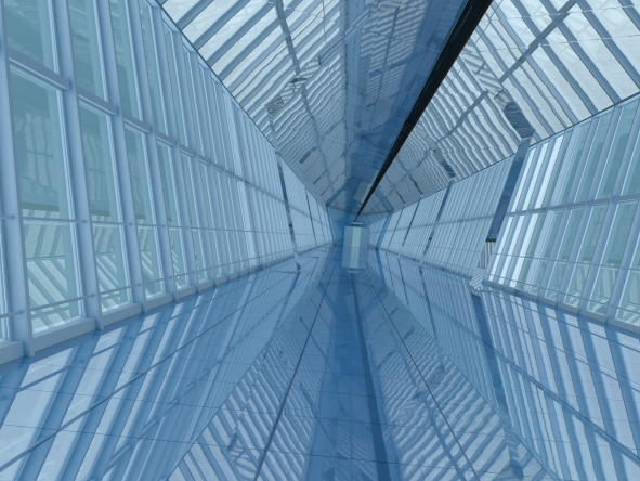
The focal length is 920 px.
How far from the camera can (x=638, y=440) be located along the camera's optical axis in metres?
6.21

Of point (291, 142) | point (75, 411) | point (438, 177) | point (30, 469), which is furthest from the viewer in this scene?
point (438, 177)

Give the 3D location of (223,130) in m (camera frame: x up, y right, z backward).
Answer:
(2.65, -2.41, -23.29)

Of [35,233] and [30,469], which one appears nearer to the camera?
[30,469]

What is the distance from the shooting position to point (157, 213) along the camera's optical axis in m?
13.3

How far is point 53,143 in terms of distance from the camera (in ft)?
83.3

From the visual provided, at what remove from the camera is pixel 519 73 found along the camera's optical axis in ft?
48.5

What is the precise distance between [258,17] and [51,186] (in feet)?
41.3

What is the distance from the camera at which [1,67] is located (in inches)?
287

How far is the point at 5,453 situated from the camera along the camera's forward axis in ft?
14.8

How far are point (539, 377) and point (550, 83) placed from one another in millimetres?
8861

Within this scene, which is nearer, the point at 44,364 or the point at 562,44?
the point at 44,364

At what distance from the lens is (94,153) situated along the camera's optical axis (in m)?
24.1

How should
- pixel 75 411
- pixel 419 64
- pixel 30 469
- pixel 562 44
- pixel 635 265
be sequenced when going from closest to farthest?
1. pixel 30 469
2. pixel 75 411
3. pixel 562 44
4. pixel 419 64
5. pixel 635 265

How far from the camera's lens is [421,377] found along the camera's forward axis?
8086 millimetres

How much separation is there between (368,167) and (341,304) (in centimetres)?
2124

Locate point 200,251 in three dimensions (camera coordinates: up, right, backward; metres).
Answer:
(-0.24, -3.20, -26.24)

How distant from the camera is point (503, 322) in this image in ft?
49.2

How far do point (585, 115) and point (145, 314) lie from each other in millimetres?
14879

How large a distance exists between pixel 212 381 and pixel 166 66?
934 cm

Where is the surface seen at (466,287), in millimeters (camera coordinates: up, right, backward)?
(-1211, 4010, -26673)

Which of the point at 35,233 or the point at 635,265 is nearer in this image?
the point at 35,233

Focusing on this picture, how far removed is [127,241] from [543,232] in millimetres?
15995
